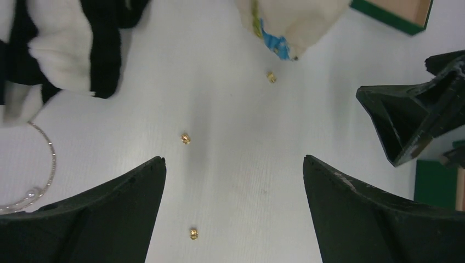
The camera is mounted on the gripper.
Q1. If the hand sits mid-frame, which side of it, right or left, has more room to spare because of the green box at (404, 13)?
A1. left

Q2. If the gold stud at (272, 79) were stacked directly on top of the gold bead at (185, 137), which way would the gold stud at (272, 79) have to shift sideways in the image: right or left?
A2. left

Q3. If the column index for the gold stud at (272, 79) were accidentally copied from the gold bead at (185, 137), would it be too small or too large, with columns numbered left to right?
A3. too small

